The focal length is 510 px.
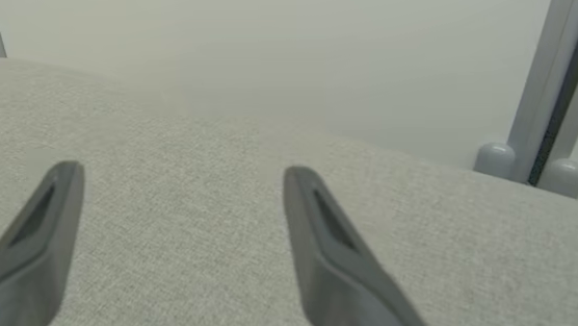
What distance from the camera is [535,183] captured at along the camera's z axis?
664 millimetres

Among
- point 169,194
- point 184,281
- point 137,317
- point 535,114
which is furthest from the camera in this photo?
point 535,114

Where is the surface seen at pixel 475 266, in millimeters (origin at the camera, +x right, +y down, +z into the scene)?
(97, 54, 294)

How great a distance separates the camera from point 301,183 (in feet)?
0.332

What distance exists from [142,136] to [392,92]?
15.07 inches

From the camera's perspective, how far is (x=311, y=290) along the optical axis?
8.7cm

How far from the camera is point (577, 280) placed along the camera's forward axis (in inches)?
11.56

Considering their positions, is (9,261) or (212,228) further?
(212,228)

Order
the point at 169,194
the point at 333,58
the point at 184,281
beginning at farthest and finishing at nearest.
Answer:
the point at 333,58 → the point at 169,194 → the point at 184,281

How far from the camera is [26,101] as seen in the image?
1.452 ft

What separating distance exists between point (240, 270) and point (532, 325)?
0.456 feet

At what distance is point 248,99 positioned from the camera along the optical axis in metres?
0.783

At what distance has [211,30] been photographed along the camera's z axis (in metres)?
0.756

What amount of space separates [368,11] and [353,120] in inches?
5.84

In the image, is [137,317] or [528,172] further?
[528,172]

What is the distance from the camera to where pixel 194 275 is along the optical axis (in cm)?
26.4

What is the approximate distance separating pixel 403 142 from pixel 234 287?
1.588 feet

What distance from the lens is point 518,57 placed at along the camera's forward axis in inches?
23.52

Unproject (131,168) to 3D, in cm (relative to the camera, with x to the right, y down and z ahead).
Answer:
(-11.1, 0.3, 34.7)

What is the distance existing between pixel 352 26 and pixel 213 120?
300 millimetres

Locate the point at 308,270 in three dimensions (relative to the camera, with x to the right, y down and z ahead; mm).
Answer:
(3, 18, 88)

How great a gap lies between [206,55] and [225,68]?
0.037 meters

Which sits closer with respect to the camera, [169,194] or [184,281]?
[184,281]
